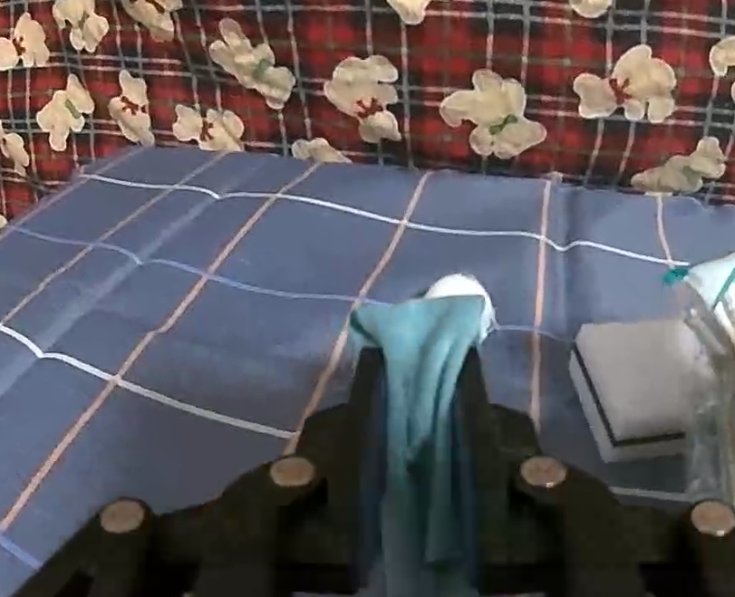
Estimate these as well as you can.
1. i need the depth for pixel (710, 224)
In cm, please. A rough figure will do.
Approx. 35 cm.
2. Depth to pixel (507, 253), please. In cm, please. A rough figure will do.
Approx. 32 cm.
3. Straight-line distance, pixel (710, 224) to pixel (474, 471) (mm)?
Approx. 359 mm.
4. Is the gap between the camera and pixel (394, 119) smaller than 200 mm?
No.
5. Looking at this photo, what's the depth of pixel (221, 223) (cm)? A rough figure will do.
Approx. 34 cm.
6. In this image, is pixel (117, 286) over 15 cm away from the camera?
Yes.
